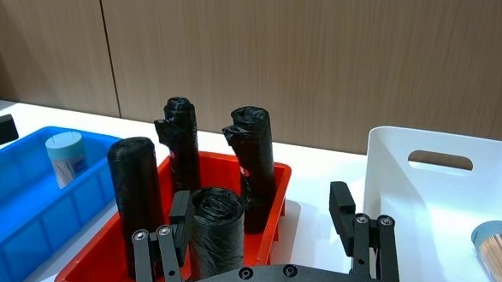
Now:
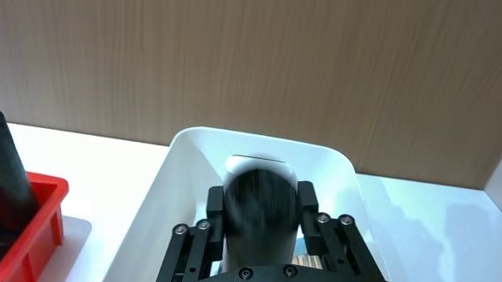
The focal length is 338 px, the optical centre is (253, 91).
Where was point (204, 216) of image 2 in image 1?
[390, 205]
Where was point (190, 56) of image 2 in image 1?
[362, 73]
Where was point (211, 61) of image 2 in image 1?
[381, 75]
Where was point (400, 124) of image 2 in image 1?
out of view
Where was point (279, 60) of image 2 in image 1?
[445, 71]
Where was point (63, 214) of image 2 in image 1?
hidden
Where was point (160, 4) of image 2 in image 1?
[339, 32]
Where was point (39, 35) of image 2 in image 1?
[243, 64]
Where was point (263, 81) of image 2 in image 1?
[430, 91]
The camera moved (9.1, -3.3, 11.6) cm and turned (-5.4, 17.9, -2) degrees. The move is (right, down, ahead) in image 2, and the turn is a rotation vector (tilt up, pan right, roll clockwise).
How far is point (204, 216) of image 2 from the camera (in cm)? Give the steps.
Same point in image 1: (390, 205)
Lens distortion: small
With the camera's turn undone = (390, 205) rotated by (5.4, -17.9, 2) degrees = (273, 166)
Disparity in x = 273 − 204 = 69 px
Pixels from centre = 273 − 253 = 20 px
Depth = (focal length × move right − pixels from centre × move ahead) ÷ disparity = (338 × 9.1 − 20 × 11.6) ÷ 69 = (3075.8 − 232) ÷ 69 = 2843.8 ÷ 69 = 41.2 cm
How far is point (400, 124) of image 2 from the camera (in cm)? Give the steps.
Same point in image 1: out of view, so can't triangulate
Estimated depth ≈ 49.5 cm
